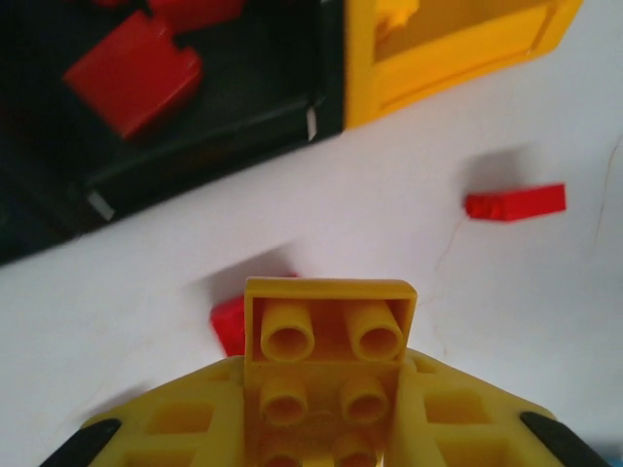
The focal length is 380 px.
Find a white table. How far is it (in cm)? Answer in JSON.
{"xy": [389, 224], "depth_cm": 21.4}
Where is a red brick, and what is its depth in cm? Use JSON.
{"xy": [133, 73], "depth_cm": 14.8}
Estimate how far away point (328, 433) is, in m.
0.073
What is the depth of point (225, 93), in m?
0.186
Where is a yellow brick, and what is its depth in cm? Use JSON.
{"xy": [329, 336], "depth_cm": 7.3}
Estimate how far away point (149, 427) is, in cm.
6.1
